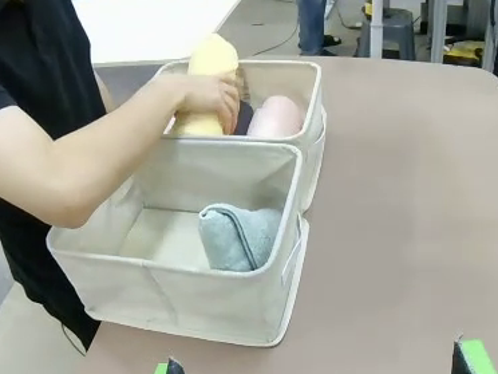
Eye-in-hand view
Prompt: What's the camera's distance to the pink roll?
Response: roughly 76.9 centimetres

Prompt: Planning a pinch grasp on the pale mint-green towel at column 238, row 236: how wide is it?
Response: roughly 6.4 centimetres

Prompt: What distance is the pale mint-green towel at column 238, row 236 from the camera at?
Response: roughly 49.0 centimetres

